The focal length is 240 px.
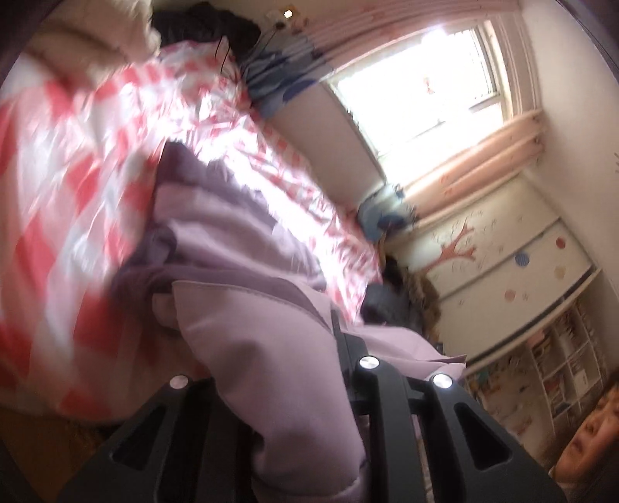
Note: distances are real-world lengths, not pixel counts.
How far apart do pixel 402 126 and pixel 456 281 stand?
131.9cm

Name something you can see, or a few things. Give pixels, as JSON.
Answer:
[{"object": "checked sheet", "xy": [77, 185]}, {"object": "jacket", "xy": [247, 247]}, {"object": "window", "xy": [421, 85]}]

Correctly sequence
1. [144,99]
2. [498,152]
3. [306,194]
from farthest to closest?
[498,152]
[306,194]
[144,99]

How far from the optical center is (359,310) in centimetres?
104.2

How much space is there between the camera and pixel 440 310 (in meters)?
1.75

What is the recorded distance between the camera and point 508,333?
4.204 feet

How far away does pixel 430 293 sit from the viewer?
1.73 metres

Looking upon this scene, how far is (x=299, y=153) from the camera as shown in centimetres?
126.0

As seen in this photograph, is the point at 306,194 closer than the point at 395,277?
Yes

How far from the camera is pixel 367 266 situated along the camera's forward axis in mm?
1439

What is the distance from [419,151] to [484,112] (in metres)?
0.70

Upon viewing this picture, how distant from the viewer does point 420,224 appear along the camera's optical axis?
1897 mm

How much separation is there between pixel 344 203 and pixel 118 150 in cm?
160.3

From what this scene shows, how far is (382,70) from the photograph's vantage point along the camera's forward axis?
3.728 ft

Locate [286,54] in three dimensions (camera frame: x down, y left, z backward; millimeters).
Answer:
(-950, 115, -802)

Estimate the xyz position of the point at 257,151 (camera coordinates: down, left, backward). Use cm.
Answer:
(-43.8, 21.5, -88.8)

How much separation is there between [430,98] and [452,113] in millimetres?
221

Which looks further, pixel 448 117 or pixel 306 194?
pixel 448 117
